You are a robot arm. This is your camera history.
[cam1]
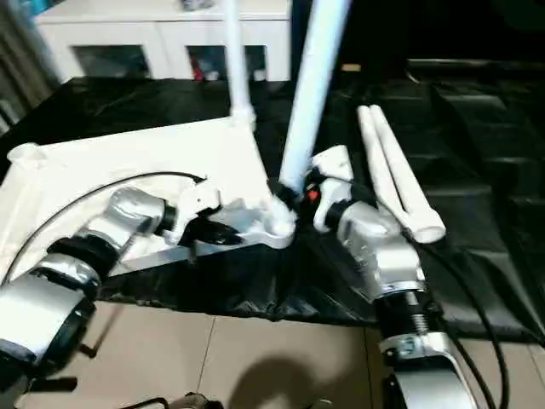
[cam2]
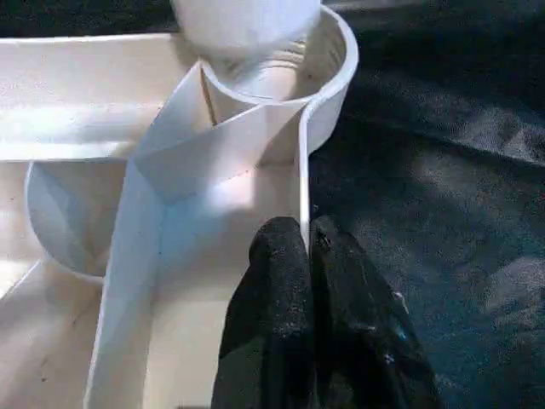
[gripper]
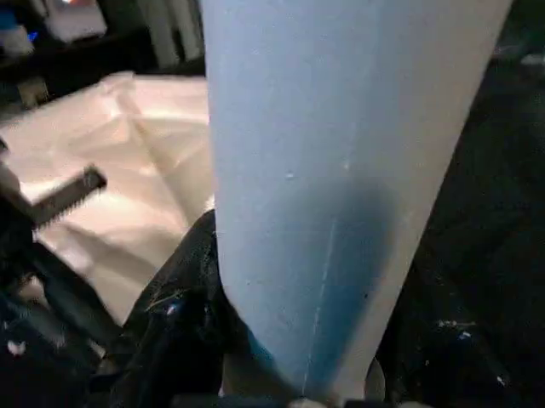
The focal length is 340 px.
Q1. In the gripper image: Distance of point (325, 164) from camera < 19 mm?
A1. nope

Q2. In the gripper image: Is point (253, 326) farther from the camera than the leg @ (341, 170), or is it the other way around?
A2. point (253, 326)

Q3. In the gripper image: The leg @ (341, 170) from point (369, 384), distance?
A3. 62 mm

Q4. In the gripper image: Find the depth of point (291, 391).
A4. 77 mm

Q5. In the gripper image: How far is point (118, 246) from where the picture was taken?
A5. 233 mm

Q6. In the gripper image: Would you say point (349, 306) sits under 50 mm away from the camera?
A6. nope

